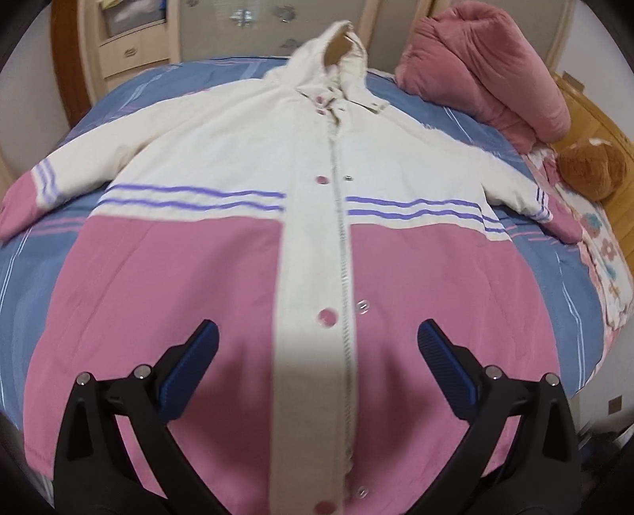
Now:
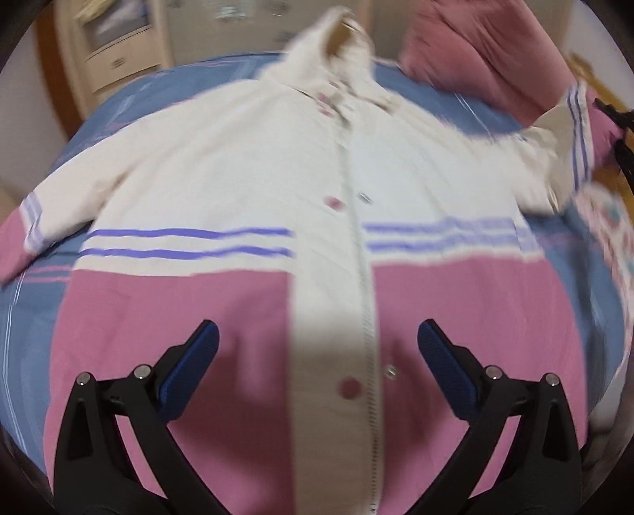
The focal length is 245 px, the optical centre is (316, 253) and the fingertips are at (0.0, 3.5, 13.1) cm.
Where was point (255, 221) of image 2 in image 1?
[256, 186]
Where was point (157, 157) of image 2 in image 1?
[175, 134]
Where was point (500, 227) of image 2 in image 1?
[467, 208]
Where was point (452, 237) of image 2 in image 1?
[421, 212]
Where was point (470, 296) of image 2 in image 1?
[435, 255]
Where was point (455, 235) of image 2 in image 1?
[424, 210]
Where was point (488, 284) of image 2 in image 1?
[451, 249]
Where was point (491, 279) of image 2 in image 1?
[454, 245]
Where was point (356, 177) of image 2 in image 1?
[343, 163]
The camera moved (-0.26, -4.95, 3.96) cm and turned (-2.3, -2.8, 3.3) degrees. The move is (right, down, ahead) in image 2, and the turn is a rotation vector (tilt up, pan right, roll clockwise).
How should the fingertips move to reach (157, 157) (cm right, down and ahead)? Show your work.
Same point in image 1: (175, 134)
Lens distortion: too large to triangulate
Estimated depth ≈ 21.8 cm
Right of the camera ≈ -18.0 cm
Down from the camera ≈ -10.8 cm
From the fingertips = (right, down, depth) - fingertips = (-18.0, -10.8, 21.8) - (0.0, 3.5, 13.1) = (-18.0, -14.3, 8.7) cm
Would closing now pinch that exact spot? no
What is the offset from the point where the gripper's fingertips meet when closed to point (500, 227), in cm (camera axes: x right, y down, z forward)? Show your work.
Same point in image 1: (467, 208)
Lens distortion: too large to triangulate
Estimated depth ≈ 22.4 cm
Right of the camera ≈ 21.4 cm
Down from the camera ≈ -3.0 cm
From the fingertips = (right, down, depth) - fingertips = (21.4, -3.0, 22.4) - (0.0, 3.5, 13.1) = (21.4, -6.5, 9.3) cm
Would closing now pinch that exact spot? no
